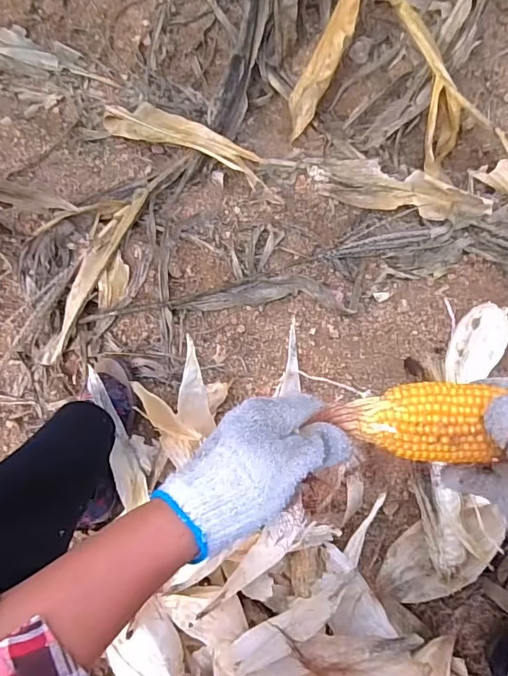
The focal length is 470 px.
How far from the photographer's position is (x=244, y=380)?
0.710 metres

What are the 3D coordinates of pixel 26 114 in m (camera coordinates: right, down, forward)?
(-0.441, -0.431, 0.903)

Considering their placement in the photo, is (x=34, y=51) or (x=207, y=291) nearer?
(x=207, y=291)

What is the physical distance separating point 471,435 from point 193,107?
33.68 inches

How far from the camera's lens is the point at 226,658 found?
1.811ft

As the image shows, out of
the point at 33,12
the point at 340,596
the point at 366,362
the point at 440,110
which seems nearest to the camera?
the point at 340,596

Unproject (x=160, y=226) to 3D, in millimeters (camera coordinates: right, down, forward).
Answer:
(-159, -189, 794)

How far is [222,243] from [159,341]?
19.7 cm

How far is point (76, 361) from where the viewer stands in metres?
0.726

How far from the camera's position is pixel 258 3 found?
0.782 m

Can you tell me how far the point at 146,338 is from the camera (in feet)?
2.416

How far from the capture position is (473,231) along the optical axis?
2.733 feet

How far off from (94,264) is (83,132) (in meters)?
0.346

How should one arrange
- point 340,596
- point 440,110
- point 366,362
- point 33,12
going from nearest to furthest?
point 340,596, point 366,362, point 440,110, point 33,12

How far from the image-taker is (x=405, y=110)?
2.730ft

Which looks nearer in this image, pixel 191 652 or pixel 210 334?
pixel 191 652

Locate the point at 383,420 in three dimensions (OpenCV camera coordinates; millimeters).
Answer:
(82, 53, 300)

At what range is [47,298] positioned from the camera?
27.64 inches

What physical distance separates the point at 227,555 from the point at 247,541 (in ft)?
0.103

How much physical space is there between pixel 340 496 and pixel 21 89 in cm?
96.0

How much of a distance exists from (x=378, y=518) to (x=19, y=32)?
113.0 centimetres

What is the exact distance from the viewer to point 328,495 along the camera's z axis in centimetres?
65.7

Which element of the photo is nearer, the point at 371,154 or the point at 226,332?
the point at 226,332
